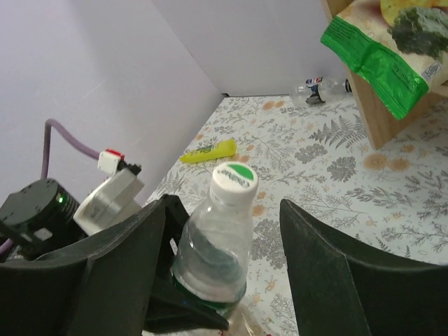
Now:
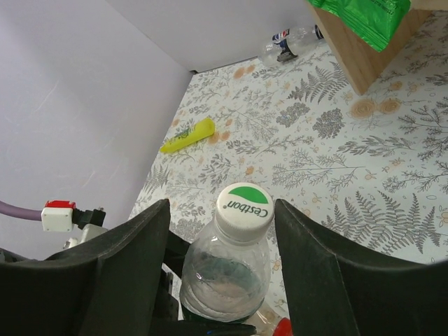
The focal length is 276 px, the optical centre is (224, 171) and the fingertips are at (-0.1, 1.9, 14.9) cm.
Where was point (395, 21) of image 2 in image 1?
[414, 99]
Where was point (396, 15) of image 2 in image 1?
[416, 95]
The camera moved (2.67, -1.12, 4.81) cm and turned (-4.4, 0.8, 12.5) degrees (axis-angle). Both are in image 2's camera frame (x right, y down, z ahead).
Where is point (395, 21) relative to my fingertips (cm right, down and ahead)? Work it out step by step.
Match in image 1: (414, 99)
Lens distortion: small
Corrected for the turn = (414, 99) rotated by (4.4, -0.8, -12.5) degrees = (391, 37)
Parallax in y = 37 - 21 = 16 px
Pixels from centre = 37 - 171 = -134 px
Depth = (focal length * move down - pixels from centre * move ahead) / parallax = (276 * (-1.12) - (-134) * 4.81) / 16 = (-309.12 - (-644.54)) / 16 = 335.42 / 16 = 21.0 cm
Right of the camera ~ 13.2 cm
Down from the camera ~ -11.6 cm
Offset = (right, down, depth) - fingertips = (13.2, -11.6, 21.0) - (-0.1, 1.9, 14.9) = (13.3, -13.5, 6.1) cm
Between the fingers? no
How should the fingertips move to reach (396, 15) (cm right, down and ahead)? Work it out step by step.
Match in image 1: (416, 95)
Lens distortion: small
Corrected for the turn = (416, 95) rotated by (4.4, -0.8, -12.5) degrees = (392, 32)
Parallax in y = 32 - 15 = 17 px
Pixels from centre = 32 - 171 = -139 px
Depth = (focal length * move down - pixels from centre * move ahead) / parallax = (276 * (-1.12) - (-139) * 4.81) / 17 = (-309.12 - (-668.59)) / 17 = 359.47 / 17 = 21.1 cm
Right of the camera ~ 13.3 cm
Down from the camera ~ -12.0 cm
Offset = (right, down, depth) - fingertips = (13.3, -12.0, 21.1) - (-0.1, 1.9, 14.9) = (13.4, -13.9, 6.2) cm
Between the fingers? no
